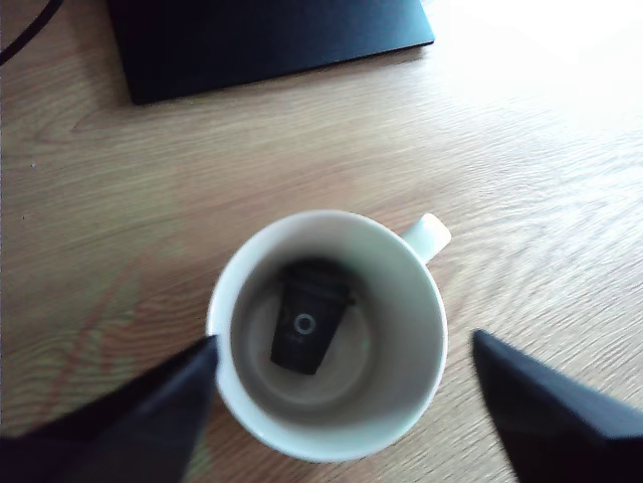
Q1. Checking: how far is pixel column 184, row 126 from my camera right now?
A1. about 252 millimeters

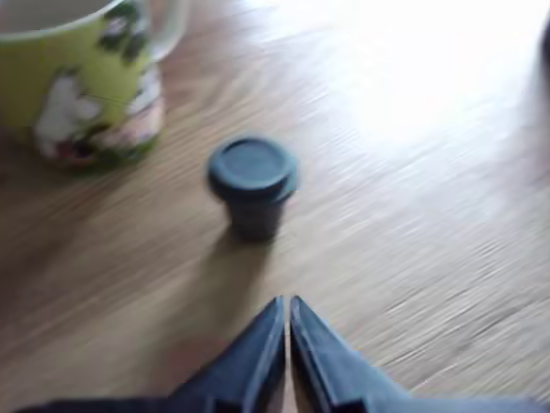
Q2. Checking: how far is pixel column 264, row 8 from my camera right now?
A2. about 315 millimeters

